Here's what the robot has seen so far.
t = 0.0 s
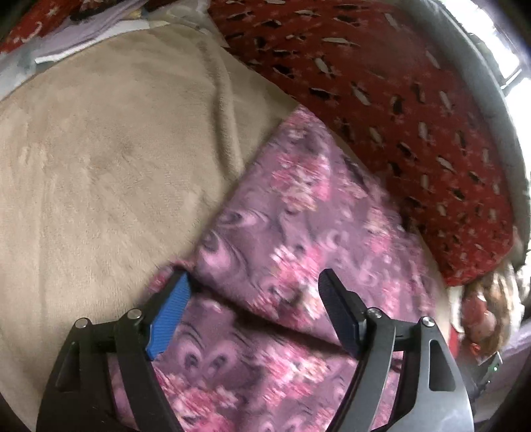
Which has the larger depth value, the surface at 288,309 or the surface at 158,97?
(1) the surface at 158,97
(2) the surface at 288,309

1

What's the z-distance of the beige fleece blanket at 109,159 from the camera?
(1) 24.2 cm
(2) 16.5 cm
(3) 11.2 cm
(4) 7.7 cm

3

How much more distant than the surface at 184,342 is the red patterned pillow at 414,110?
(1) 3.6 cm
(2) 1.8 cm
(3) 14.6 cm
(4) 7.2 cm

3

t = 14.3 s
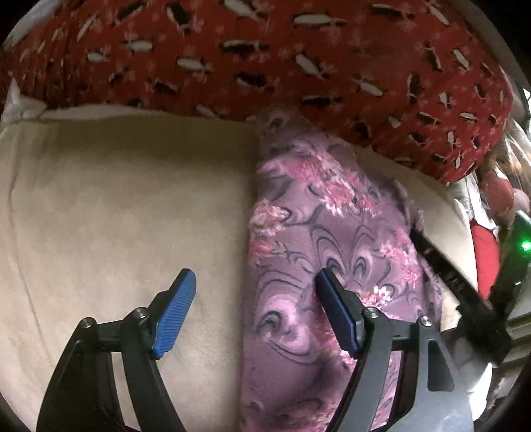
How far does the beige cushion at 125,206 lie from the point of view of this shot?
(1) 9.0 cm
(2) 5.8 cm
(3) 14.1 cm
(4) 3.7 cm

3

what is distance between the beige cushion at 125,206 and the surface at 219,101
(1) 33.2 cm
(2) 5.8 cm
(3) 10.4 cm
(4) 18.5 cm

4

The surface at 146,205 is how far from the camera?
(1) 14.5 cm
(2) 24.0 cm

1

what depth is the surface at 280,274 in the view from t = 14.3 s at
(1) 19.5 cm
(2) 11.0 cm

2

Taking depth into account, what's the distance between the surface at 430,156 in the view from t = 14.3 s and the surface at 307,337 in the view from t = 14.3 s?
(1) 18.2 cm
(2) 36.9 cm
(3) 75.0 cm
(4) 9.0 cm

2

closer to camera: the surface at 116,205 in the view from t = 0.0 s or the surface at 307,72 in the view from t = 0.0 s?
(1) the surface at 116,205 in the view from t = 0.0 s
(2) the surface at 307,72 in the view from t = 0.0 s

1

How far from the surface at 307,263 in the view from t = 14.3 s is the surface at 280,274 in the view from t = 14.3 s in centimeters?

1.8 cm

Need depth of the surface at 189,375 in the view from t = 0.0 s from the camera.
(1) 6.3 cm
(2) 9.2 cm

2

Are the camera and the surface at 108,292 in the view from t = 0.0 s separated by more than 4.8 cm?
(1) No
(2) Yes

2

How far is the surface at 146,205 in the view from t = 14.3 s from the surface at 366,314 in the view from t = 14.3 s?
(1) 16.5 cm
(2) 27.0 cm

1

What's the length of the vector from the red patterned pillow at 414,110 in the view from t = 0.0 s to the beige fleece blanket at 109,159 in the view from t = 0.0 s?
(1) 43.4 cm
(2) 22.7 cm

1

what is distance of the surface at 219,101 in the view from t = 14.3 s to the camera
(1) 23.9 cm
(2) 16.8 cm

1

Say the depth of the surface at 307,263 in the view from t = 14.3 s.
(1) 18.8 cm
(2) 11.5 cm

2

